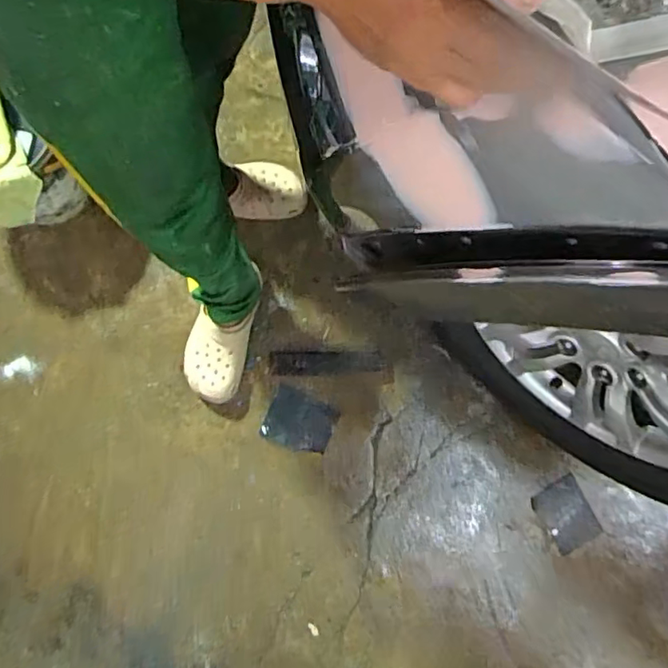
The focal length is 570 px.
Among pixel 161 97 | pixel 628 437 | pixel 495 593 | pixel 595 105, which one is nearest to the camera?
pixel 595 105

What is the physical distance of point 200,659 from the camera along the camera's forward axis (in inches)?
43.57

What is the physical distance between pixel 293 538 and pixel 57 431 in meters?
0.52

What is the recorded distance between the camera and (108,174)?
24.32 inches

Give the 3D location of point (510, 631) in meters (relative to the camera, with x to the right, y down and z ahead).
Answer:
(0.372, 0.625, 1.196)

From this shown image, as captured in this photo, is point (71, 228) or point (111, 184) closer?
point (111, 184)

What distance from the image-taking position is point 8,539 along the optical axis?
3.661ft

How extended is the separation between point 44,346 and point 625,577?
1.33m

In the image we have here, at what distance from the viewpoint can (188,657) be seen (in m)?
1.11

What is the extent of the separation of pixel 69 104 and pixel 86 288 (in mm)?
740

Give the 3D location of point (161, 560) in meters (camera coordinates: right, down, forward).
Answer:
(-0.348, 0.456, 1.147)

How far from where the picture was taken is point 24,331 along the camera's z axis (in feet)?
3.84

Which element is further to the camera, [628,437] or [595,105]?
[628,437]

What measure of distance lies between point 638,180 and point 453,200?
0.14 m

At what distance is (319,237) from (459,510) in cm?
65.3

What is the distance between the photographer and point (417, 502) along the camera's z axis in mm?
1197

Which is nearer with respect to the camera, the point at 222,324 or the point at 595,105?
the point at 595,105

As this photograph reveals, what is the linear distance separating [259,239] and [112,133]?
0.61 metres

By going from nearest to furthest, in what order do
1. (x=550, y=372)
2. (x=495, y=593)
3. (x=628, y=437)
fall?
(x=628, y=437), (x=550, y=372), (x=495, y=593)

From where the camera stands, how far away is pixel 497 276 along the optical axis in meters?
0.46

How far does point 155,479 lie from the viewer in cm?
115.4

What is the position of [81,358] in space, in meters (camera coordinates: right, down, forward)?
(-0.515, 0.050, 1.164)

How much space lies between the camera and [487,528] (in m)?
1.22
